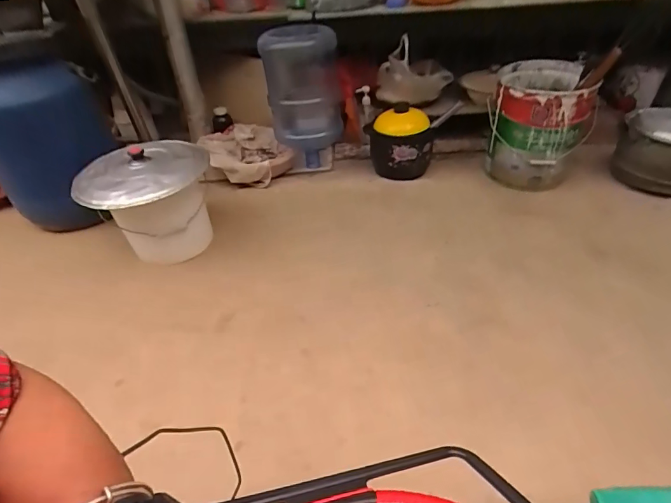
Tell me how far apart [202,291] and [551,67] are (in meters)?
1.354

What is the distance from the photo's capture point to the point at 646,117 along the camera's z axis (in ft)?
4.151

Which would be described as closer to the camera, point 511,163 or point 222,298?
point 222,298

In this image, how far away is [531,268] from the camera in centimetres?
106.6

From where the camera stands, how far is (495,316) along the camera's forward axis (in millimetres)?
975

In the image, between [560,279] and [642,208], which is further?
[642,208]

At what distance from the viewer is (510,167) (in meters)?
1.327

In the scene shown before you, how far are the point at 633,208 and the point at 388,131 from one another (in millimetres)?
816

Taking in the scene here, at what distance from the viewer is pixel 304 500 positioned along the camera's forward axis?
0.353m

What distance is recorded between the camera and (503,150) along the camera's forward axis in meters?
1.325

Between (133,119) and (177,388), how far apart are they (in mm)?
1043

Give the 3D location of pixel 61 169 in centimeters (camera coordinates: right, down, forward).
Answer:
(-78.0, -23.3, 117.0)

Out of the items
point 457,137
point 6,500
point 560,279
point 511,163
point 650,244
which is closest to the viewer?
point 6,500

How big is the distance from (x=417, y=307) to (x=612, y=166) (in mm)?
937

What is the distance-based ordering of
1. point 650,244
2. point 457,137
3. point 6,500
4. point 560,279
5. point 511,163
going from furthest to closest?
point 457,137, point 511,163, point 650,244, point 560,279, point 6,500

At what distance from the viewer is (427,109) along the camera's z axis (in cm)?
154.7

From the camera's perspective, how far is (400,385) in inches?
33.00

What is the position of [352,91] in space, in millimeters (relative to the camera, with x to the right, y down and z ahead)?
(67, -633, 1609)

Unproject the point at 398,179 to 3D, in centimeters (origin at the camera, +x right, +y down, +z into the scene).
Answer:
(23.2, -26.3, 147.6)

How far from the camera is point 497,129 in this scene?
131.1cm

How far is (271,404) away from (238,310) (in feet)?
0.902

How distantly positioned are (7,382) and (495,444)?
2.423 feet

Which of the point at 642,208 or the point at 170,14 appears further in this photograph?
the point at 170,14
